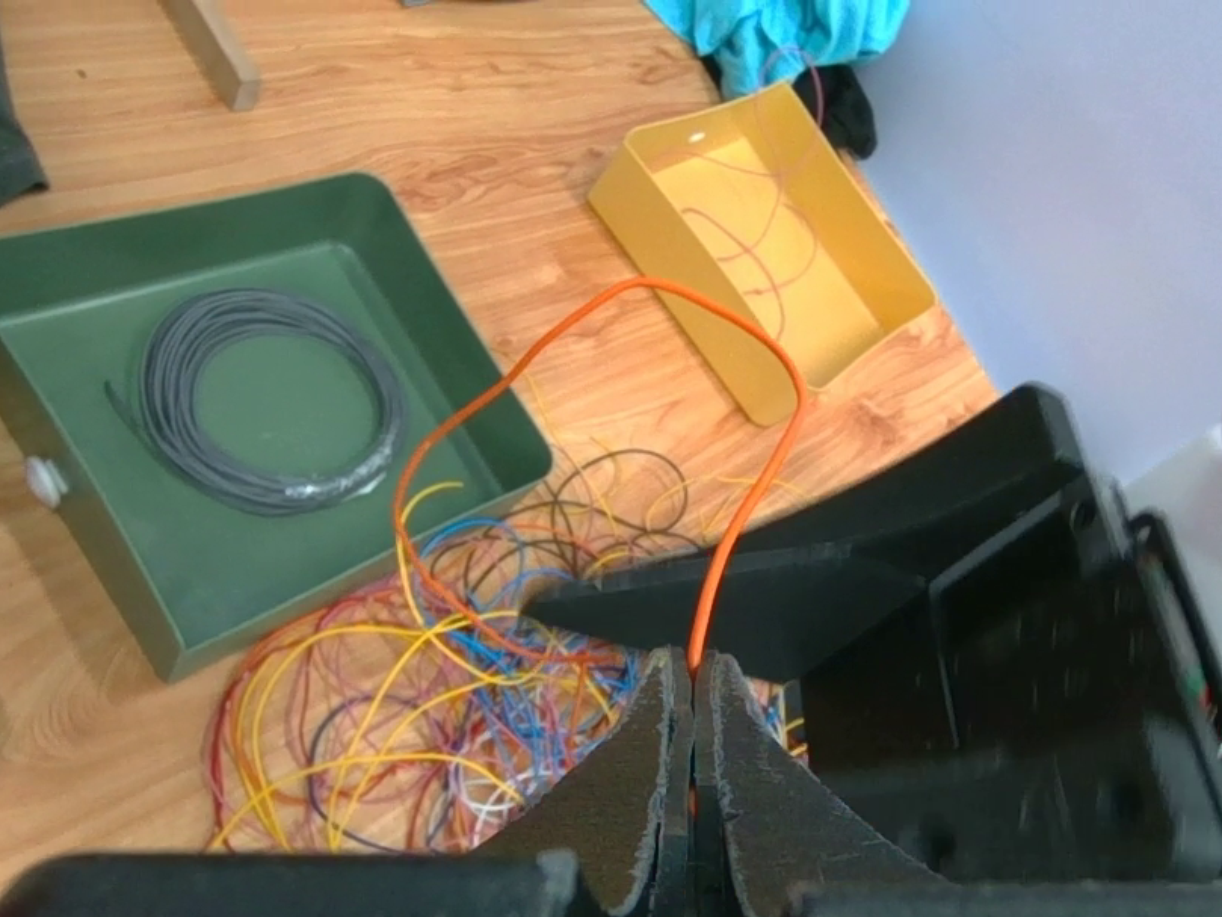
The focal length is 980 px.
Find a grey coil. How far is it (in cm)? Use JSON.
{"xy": [233, 314], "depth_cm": 48.4}
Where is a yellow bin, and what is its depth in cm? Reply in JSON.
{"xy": [736, 209], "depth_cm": 72.7}
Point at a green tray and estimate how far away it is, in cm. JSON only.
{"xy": [58, 296], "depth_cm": 43.9}
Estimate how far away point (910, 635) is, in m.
0.211
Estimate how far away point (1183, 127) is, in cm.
71.4
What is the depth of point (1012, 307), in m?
0.857
